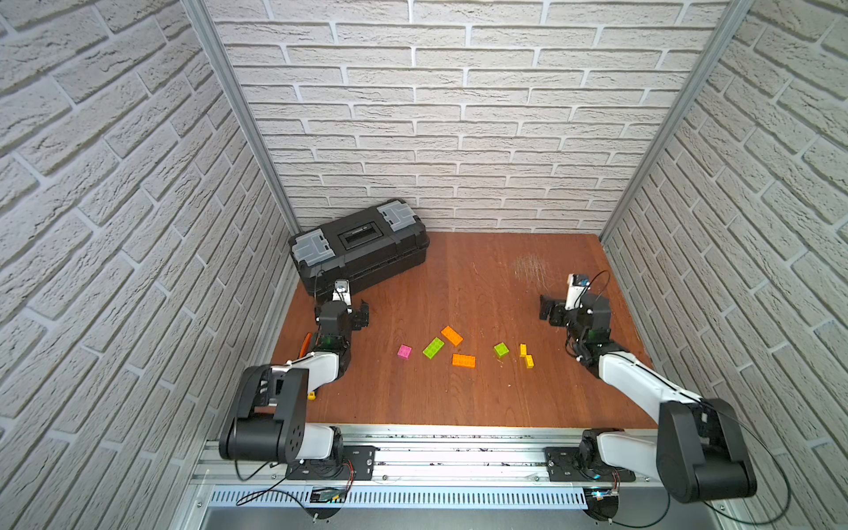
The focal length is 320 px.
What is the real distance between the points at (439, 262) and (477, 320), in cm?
26.8
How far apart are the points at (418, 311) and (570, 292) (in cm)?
46.1
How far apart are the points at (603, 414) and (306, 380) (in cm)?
74.2
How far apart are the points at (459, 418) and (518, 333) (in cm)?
30.7
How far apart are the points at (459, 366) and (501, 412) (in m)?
0.162
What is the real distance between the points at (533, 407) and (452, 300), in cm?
38.8
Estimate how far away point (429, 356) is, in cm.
92.2
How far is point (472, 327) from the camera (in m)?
0.989
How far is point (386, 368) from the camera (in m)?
0.908
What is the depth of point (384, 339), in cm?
95.1
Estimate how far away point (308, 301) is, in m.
1.046
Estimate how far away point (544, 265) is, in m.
1.149
